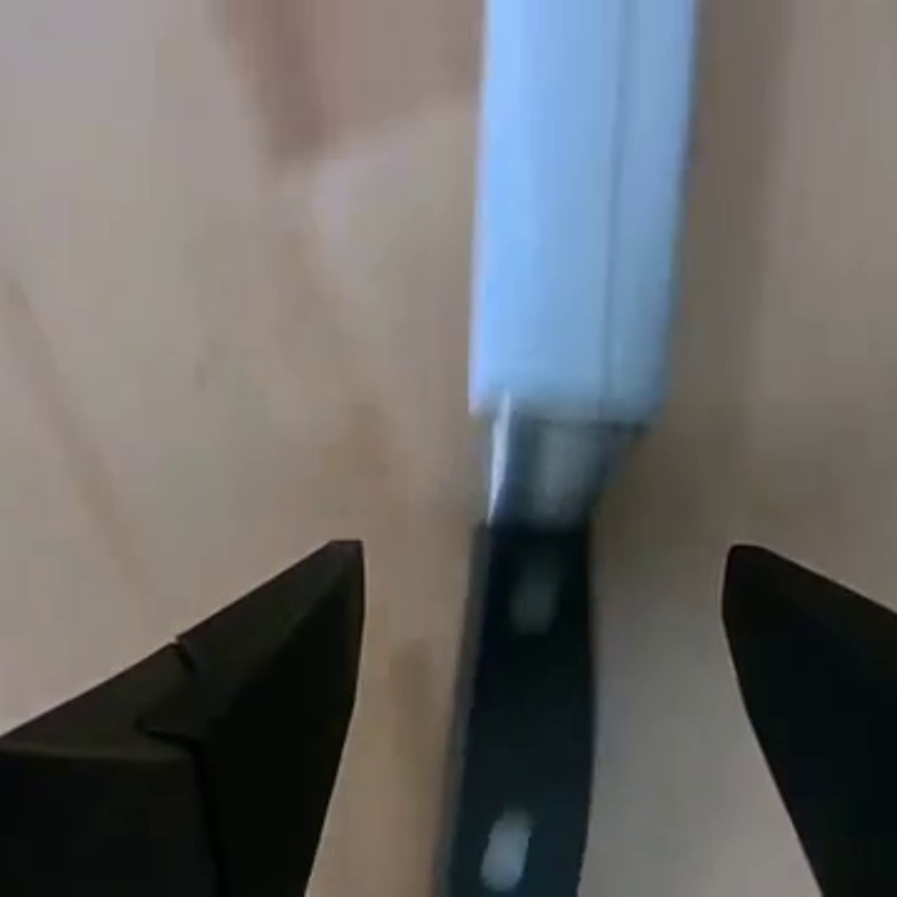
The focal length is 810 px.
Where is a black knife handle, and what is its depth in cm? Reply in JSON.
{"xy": [526, 681], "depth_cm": 10.2}
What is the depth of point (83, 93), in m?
0.106
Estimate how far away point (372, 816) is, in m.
0.122
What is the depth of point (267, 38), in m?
0.105
